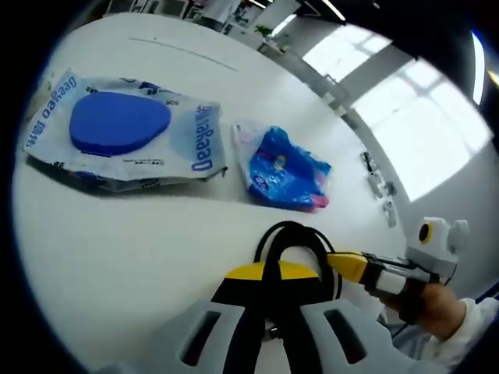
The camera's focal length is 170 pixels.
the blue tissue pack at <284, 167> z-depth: 19 cm
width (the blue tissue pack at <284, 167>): 8 cm
